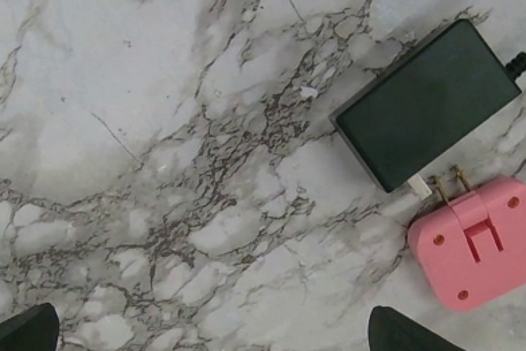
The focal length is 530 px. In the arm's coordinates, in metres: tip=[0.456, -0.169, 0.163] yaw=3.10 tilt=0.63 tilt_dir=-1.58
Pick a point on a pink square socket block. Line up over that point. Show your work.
Pink square socket block: at (487, 244)
Going straight down, the gripper lands at: (229, 221)
Error right in the image ≈ 0.132 m
Error up in the image ≈ -0.007 m
Image right, in the arm's axes = (cos(yaw), sin(yaw)) = (cos(3.10), sin(3.10)) = (-0.999, 0.042)
Image up, in the arm's axes = (-sin(yaw), cos(yaw)) = (-0.042, -0.999)
Move = error right × image right + error up × image up = 0.132 × (-0.999, 0.042) + (-0.007) × (-0.042, -0.999) = (-0.132, 0.013) m
New position = tip + move = (0.456, -0.169) + (-0.132, 0.013) = (0.324, -0.156) m
Distance to move = √((-0.132)² + 0.013²) = 0.133 m
Already lined up (within 0.02 m)? 0.133 ≥ 0.02, so no
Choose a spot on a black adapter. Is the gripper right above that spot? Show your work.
Black adapter: at (444, 88)
Going straight down, the gripper lands at: (229, 221)
Error right in the image ≈ 0.097 m
Error up in the image ≈ 0.068 m
Image right, in the arm's axes = (cos(yaw), sin(yaw)) = (cos(3.10), sin(3.10)) = (-0.999, 0.042)
Image up, in the arm's axes = (-sin(yaw), cos(yaw)) = (-0.042, -0.999)
Move = error right × image right + error up × image up = 0.097 × (-0.999, 0.042) + 0.068 × (-0.042, -0.999) = (-0.100, -0.064) m
New position = tip + move = (0.456, -0.169) + (-0.100, -0.064) = (0.356, -0.233) m
Distance to move = √((-0.100)² + (-0.064)²) = 0.119 m
Lined up (within 0.02 m)? 0.119 ≥ 0.02, so no
